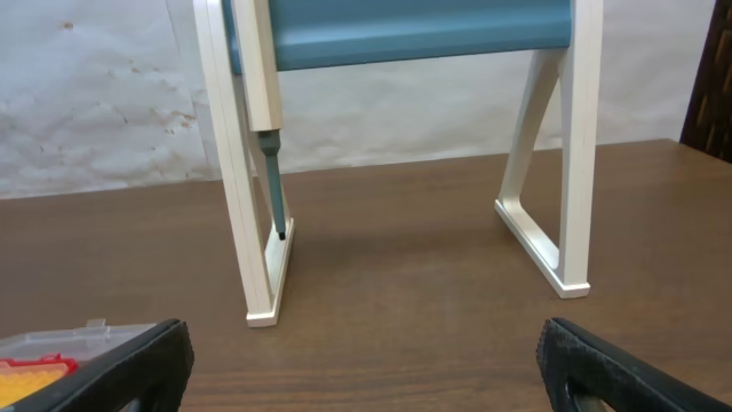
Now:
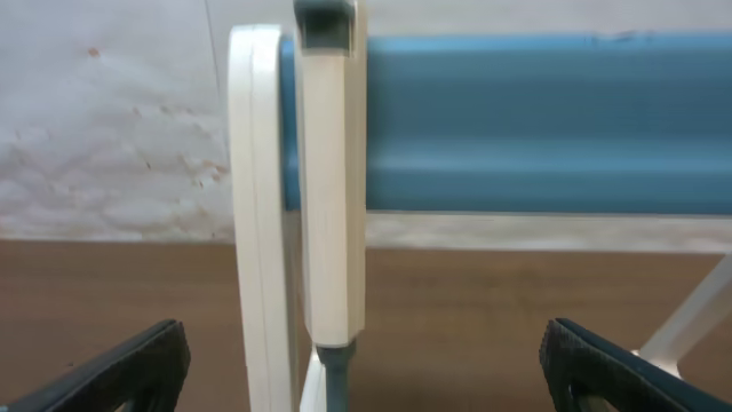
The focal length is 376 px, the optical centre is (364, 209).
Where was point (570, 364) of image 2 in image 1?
on the gripper
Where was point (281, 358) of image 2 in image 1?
[244, 173]
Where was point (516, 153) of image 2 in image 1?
[357, 29]
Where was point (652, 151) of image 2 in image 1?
[426, 20]
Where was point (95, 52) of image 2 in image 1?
[70, 25]
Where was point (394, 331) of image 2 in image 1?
[334, 213]
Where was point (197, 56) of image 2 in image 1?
[157, 23]
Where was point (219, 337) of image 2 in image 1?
[202, 232]
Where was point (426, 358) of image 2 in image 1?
[357, 224]
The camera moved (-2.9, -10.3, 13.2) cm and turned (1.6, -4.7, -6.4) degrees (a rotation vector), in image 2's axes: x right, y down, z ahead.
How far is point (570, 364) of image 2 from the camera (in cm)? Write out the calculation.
Match in image 1: it moves with the camera, so can't triangulate
Depth ≈ 8.5 cm
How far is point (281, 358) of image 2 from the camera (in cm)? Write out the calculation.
Match in image 1: (244, 173)
Lens distortion: small
Corrected for the turn = (244, 173) rotated by (-1.6, 4.7, 6.4) degrees = (281, 173)
Disparity in y = 173 − 358 = -185 px
Pixels from centre = 173 − 209 = -36 px
Depth = (focal length × move down − pixels from centre × move ahead) ÷ disparity = (376 × (-10.3) − (-36) × 13.2) ÷ (-185) = (-3872.8 − (-475.2)) ÷ (-185) = -3397.6 ÷ (-185) = 18.4 cm
